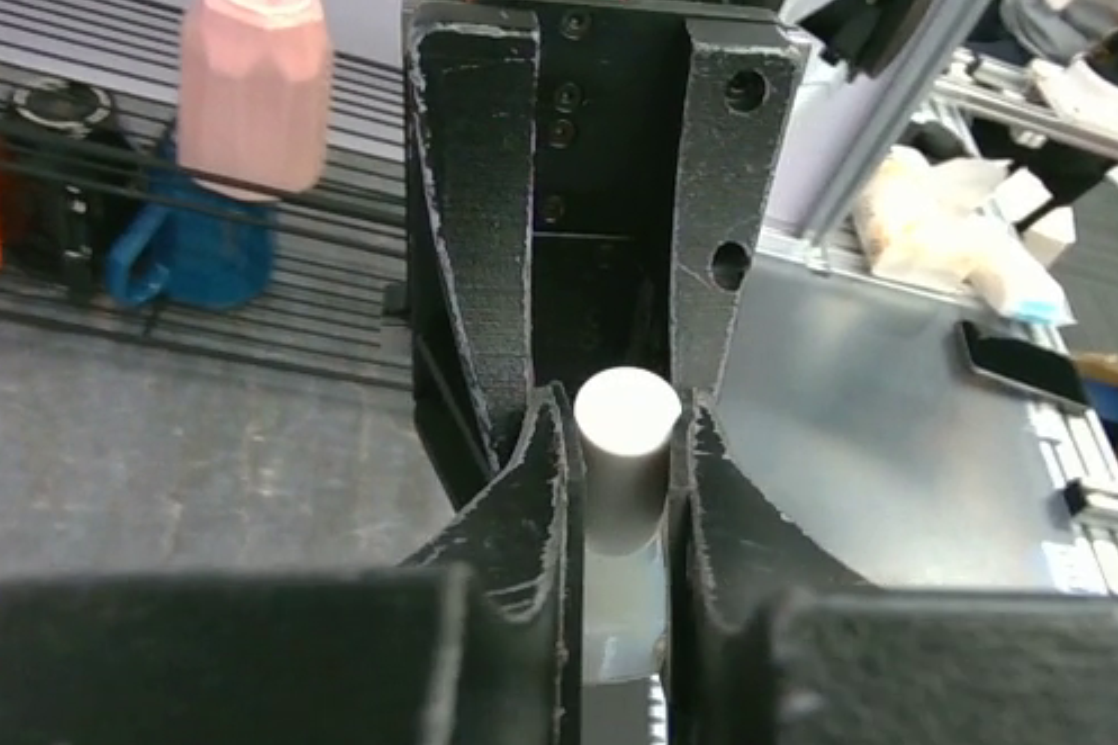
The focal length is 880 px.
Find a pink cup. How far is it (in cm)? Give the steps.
Pixel: (255, 104)
Edges: (182, 73), (328, 82)
Span in pixels = sqrt((328 - 182)**2 + (82 - 73)**2) = 146 px
Physical span ~ 7.4 cm
Depth = focal length * physical span / span in pixels = 880 * 7.4 / 146 = 44.6 cm
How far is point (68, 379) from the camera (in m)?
0.544
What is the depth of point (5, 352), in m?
0.542
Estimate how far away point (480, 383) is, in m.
0.157
